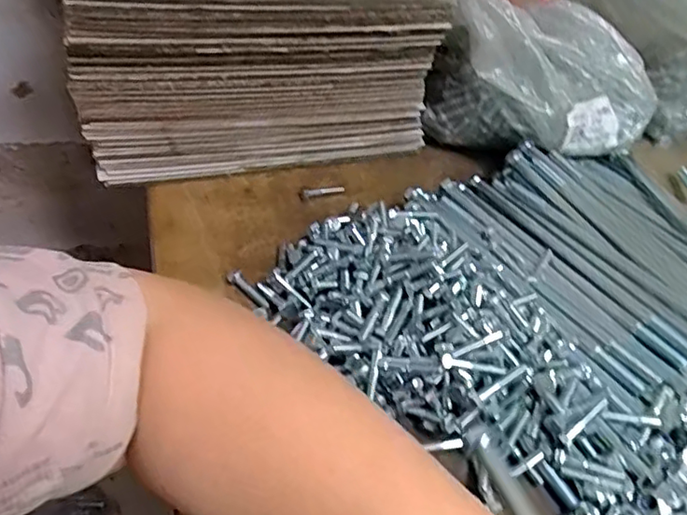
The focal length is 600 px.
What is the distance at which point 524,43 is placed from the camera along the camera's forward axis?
23.11 inches

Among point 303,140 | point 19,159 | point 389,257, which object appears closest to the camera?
point 389,257

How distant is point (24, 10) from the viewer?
60.2 cm

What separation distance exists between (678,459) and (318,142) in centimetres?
43.1

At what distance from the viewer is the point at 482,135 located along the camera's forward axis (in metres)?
0.677

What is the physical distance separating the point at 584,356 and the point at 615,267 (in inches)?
4.26

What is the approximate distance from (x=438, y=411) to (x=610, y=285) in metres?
0.210

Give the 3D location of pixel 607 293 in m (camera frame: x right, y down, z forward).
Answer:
(0.226, 0.031, 0.517)

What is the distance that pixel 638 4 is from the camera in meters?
0.702

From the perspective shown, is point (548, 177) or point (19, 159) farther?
point (19, 159)

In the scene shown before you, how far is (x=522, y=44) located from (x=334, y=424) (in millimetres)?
488

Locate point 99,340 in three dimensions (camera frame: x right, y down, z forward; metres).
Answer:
(-0.087, 0.030, 0.215)

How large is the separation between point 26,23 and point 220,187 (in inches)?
10.37

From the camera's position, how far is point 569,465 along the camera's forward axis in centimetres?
40.9

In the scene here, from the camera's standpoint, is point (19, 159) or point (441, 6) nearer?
point (441, 6)

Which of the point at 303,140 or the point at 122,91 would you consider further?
the point at 303,140

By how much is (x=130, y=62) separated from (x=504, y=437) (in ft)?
1.412

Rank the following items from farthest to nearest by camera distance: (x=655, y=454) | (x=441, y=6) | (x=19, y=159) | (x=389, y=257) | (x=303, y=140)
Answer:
(x=19, y=159) → (x=303, y=140) → (x=441, y=6) → (x=389, y=257) → (x=655, y=454)

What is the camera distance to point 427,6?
566 mm

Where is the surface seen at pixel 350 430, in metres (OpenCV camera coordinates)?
(0.003, 0.064, 0.221)

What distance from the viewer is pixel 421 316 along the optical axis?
0.462m

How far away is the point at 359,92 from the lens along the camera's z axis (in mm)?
613

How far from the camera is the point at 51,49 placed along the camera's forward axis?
665 millimetres
